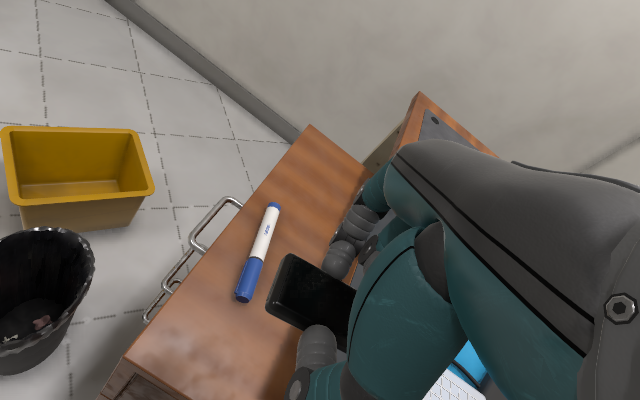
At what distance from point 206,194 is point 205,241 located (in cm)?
18.0

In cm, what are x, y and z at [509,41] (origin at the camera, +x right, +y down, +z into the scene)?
(57.8, -48.4, 113.2)

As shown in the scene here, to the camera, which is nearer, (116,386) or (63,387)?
(116,386)

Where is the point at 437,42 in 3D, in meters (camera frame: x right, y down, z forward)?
(0.380, -0.510, 1.200)

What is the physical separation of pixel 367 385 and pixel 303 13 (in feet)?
4.530

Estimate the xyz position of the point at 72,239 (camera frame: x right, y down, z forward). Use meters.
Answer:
(-0.462, 0.074, 0.692)

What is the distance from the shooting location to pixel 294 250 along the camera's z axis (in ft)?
1.530

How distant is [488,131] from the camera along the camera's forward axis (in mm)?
1316

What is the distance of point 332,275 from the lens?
0.176 metres

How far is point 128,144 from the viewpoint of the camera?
1.010 metres

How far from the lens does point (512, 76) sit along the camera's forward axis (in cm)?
118.6

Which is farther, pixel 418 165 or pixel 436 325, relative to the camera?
pixel 418 165

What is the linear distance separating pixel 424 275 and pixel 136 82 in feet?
4.993

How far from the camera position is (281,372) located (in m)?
0.372

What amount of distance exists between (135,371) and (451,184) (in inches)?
13.23

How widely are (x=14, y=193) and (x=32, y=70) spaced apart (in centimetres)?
62.9

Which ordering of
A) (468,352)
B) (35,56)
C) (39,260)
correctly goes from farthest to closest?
(35,56) > (39,260) > (468,352)

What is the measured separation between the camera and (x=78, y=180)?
104.0 centimetres

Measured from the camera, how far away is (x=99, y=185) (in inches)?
42.12

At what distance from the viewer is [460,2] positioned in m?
1.114

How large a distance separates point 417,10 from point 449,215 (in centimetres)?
126.6

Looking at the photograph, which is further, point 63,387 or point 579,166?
point 579,166

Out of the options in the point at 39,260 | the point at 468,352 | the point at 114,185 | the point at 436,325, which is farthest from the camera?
the point at 114,185
